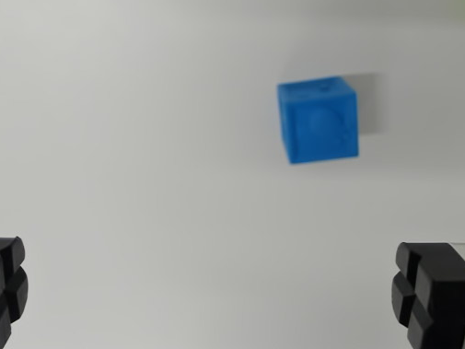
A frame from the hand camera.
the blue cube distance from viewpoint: 36cm
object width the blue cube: 6cm
